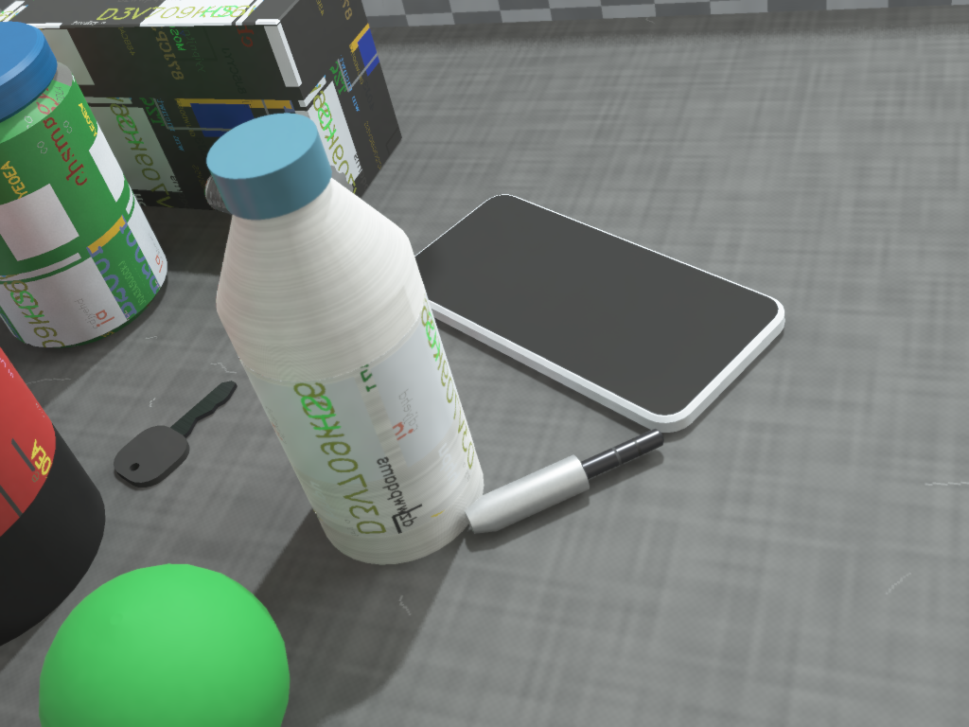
- Estimate the distance between the camera and the plug located at 552,485. Tell me briefly.
- Around 360 millimeters.
- Estimate the distance between the camera and the phone located at 596,310. Tell me briefly.
- Around 421 millimeters.
- Estimate the distance between the camera and the bottle located at 341,346. Tell me briefly.
- Around 300 millimeters.
